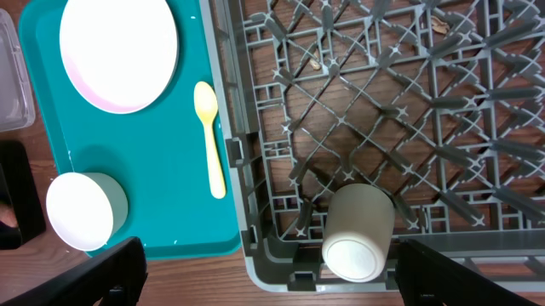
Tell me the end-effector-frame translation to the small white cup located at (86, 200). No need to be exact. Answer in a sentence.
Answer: Move the gripper 0.27 m to the left, 0.16 m down and 0.26 m forward.
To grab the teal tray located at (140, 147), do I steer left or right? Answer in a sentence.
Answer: I'd say left.
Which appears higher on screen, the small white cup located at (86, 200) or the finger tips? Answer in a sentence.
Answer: In the shot, the small white cup located at (86, 200) appears higher than the finger tips.
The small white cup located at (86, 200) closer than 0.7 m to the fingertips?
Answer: yes
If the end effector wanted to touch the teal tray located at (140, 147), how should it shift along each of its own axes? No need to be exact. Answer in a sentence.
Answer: The fingertips will meet the teal tray located at (140, 147) after a gripper-frame move of 0.19 m to the left, 0.09 m down and 0.30 m forward.
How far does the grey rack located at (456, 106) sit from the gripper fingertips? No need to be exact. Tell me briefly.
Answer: 0.26 m in a straight line.
